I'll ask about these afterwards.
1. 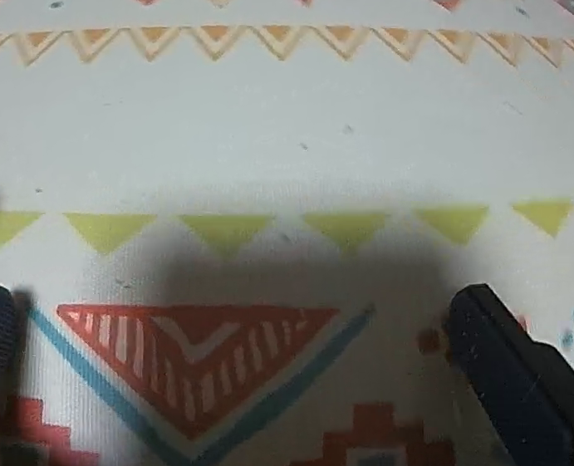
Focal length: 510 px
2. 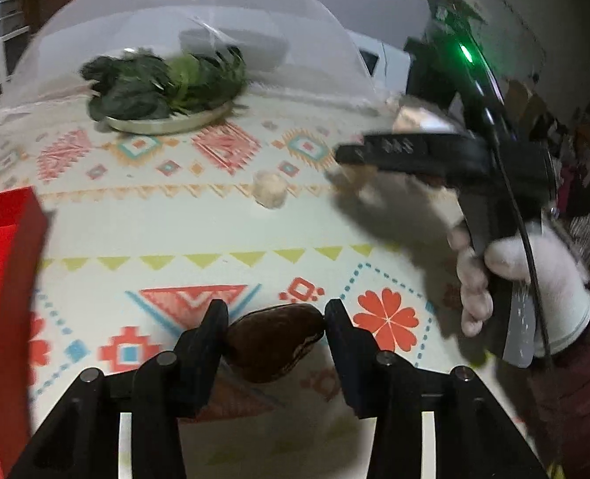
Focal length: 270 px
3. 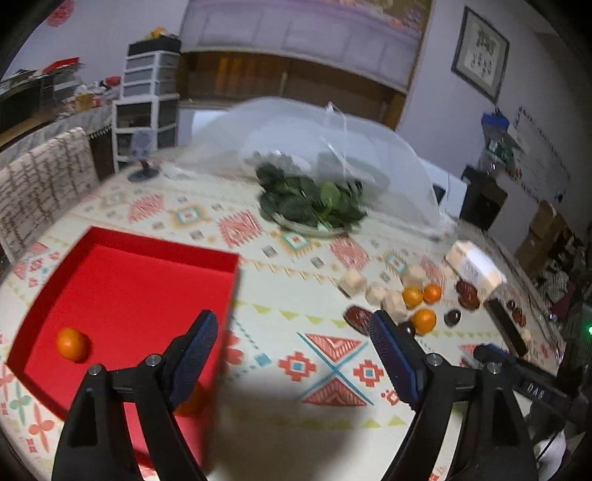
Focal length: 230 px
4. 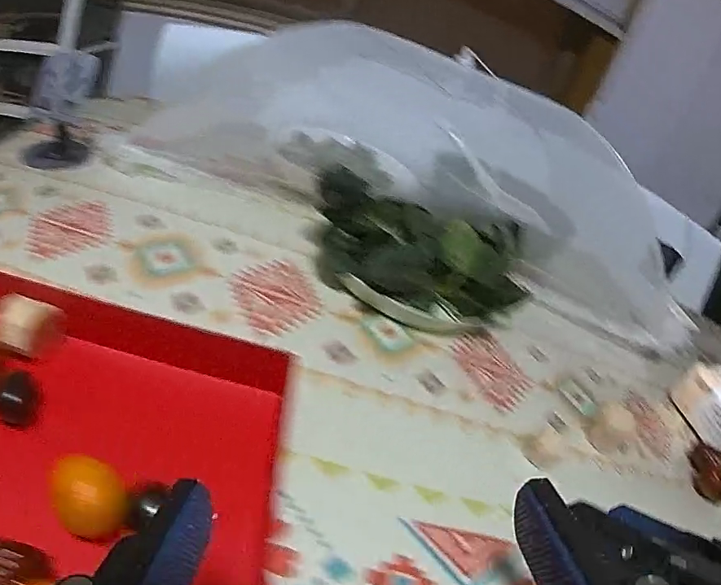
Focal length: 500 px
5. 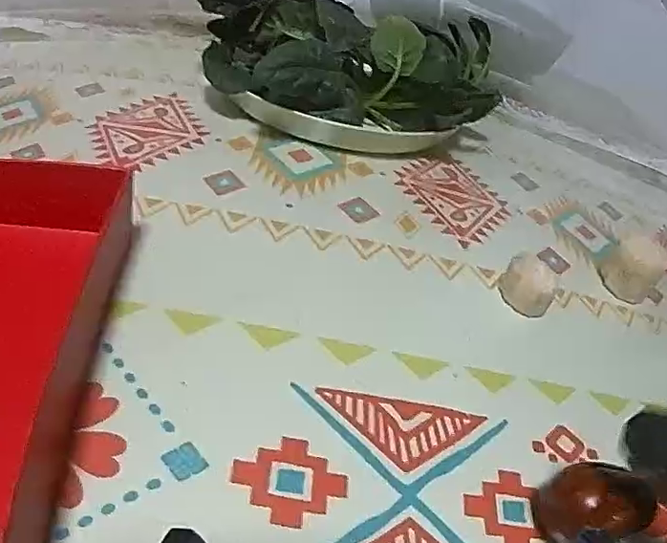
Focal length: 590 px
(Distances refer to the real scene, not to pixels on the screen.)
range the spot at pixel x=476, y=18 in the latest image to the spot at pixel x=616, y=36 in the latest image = 16.3 centimetres.
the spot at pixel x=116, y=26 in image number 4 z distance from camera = 127.7 centimetres.
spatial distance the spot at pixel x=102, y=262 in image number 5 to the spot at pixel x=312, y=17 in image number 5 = 22.8 centimetres.
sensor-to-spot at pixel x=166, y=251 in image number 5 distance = 25.0 centimetres.
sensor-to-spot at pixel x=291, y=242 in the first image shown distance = 12.8 centimetres.
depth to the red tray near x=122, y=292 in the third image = 20.6 centimetres.
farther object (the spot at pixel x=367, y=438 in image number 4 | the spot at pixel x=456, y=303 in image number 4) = The spot at pixel x=456, y=303 in image number 4.
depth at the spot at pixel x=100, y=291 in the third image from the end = 19.5 centimetres.
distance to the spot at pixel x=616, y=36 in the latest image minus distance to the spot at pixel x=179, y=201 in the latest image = 18.3 centimetres.
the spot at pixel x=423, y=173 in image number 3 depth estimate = 46.8 centimetres.
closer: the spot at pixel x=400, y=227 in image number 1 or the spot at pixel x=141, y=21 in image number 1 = The spot at pixel x=400, y=227 in image number 1.
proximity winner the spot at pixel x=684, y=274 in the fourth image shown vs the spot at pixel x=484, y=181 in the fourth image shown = The spot at pixel x=484, y=181 in the fourth image shown.
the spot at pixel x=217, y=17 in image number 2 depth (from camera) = 35.3 centimetres.
